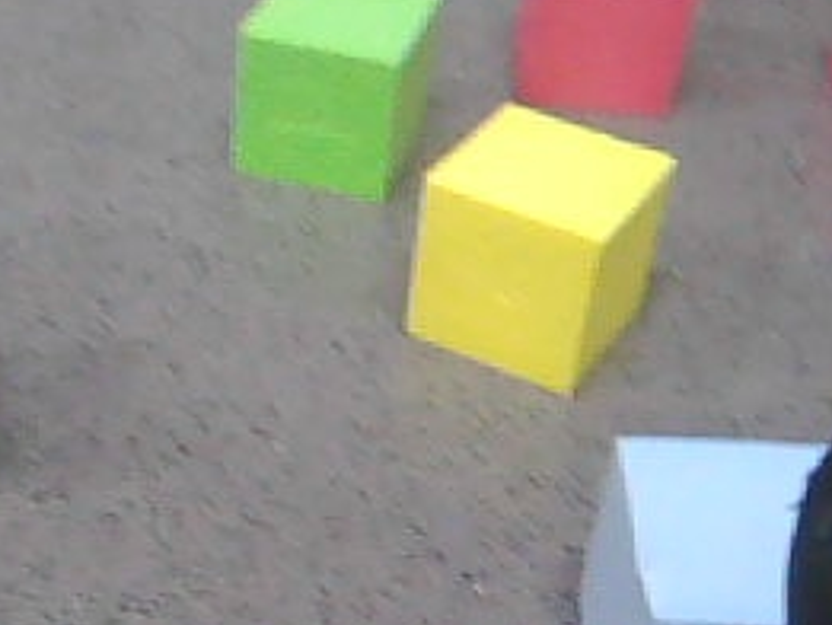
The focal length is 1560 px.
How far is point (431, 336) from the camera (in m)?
0.512
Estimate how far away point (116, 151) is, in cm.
59.8
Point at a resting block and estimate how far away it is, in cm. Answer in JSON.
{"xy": [683, 578], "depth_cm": 35.6}
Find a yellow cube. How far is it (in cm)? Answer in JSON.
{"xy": [543, 212], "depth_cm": 46.9}
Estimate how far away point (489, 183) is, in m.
0.480
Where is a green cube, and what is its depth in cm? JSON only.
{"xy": [336, 46], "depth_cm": 55.2}
